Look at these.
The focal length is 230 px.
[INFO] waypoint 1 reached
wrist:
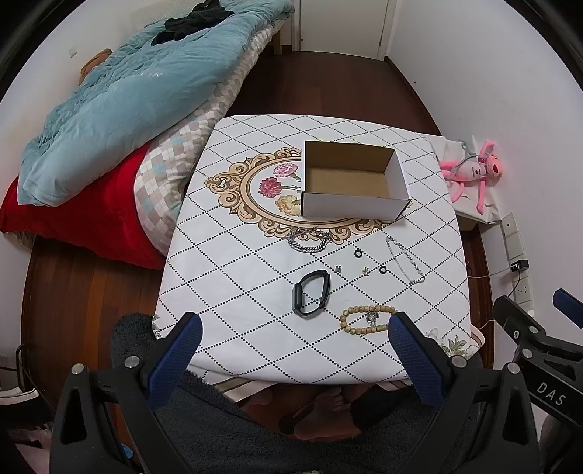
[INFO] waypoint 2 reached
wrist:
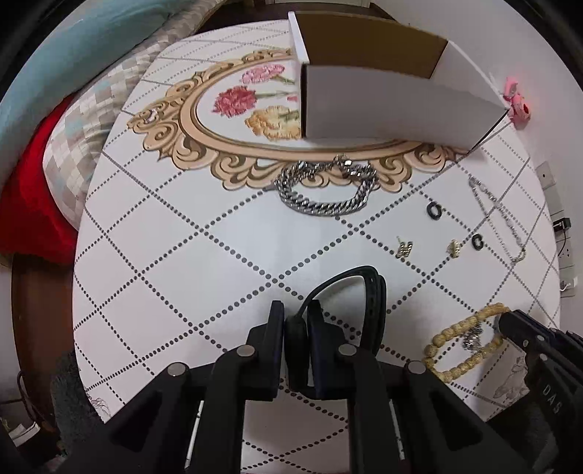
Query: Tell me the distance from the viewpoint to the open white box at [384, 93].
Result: Approximately 0.120 meters.
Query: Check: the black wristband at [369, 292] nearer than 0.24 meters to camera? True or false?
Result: True.
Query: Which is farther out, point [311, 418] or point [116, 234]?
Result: Point [116, 234] is the more distant one.
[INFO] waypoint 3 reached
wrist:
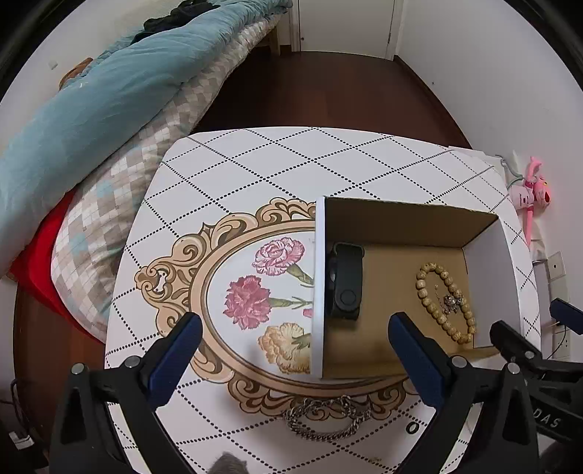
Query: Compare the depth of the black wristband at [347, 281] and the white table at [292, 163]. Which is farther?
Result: The white table, I'd say.
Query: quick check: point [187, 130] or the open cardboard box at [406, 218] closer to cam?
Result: The open cardboard box at [406, 218] is closer.
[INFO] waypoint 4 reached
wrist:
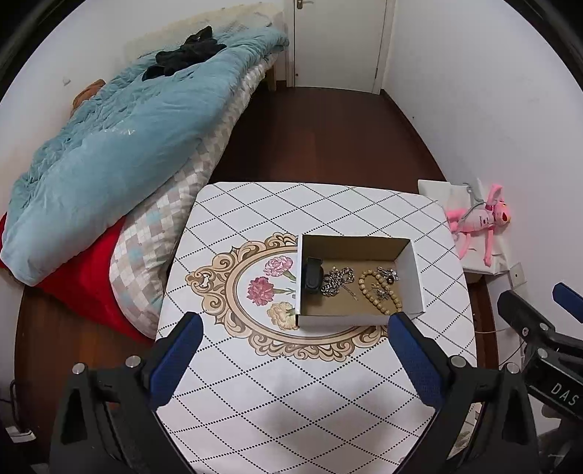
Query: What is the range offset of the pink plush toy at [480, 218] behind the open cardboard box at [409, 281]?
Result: Approximately 0.325 meters.
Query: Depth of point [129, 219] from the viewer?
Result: It's roughly 0.381 meters from the lens.
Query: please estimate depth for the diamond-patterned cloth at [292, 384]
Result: Maybe 0.267 meters.
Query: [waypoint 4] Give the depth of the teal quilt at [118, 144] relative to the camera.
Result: The teal quilt at [118, 144] sits about 0.332 meters away.
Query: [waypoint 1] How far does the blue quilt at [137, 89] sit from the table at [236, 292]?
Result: Around 0.509 meters, point to point.
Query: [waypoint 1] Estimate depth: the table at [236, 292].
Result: 0.332 meters from the camera.
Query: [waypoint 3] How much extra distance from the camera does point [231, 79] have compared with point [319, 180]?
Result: Looks like 1.008 meters.
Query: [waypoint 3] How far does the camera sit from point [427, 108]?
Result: I'd estimate 1.069 meters.
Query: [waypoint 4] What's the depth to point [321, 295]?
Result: 0.339 meters, roughly.
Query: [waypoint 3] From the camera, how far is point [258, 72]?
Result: About 1.284 meters.
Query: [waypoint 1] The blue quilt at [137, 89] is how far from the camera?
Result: Around 0.347 meters.
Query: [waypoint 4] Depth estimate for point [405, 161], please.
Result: Depth: 1.222 meters.
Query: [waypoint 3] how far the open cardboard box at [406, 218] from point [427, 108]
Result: ~1.435 meters
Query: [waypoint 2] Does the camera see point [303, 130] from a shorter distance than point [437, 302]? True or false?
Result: False.
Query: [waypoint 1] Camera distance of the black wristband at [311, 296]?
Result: I'd estimate 0.328 meters.
